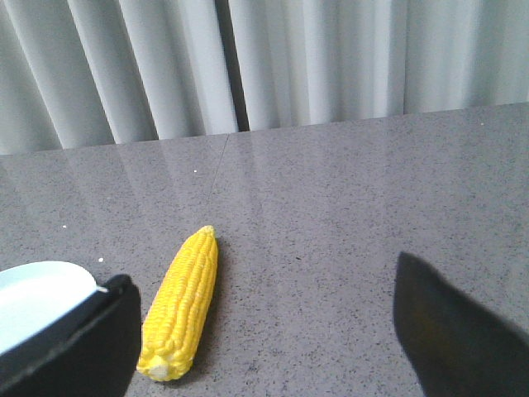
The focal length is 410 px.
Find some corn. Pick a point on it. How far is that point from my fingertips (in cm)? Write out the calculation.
Where the fingertips would meet: pixel (272, 300), depth ~ 11.7 cm
Corn: pixel (173, 324), depth ~ 32.2 cm
Ahead = object depth - fingertip depth = 32.2 - 11.7 = 20.5 cm
Right of the fingertips ~ -7.2 cm
Down from the fingertips ~ 7.5 cm
Straight-line distance = sqrt(ahead**2 + right**2 + down**2) = sqrt(20.5**2 + (-7.2)**2 + 7.5**2) = 23.0 cm
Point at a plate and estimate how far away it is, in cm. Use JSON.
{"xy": [39, 291], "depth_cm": 44.3}
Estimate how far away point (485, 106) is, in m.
0.711
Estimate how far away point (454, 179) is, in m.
0.530
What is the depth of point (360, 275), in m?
0.407
